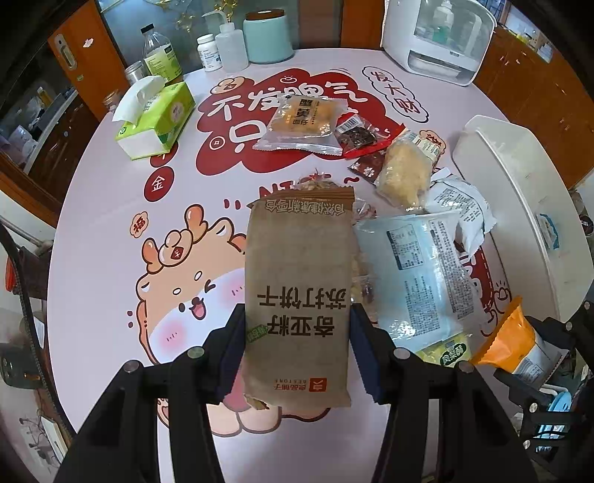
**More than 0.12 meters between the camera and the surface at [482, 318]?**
Yes.

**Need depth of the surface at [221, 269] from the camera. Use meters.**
That's 0.24 meters.

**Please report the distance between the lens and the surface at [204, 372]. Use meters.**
About 0.07 meters from the camera.

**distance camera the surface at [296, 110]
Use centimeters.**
The camera is 26 centimeters from the surface at [296, 110].

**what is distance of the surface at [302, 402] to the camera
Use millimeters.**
Maybe 103 millimeters.

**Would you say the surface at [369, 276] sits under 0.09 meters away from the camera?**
No.

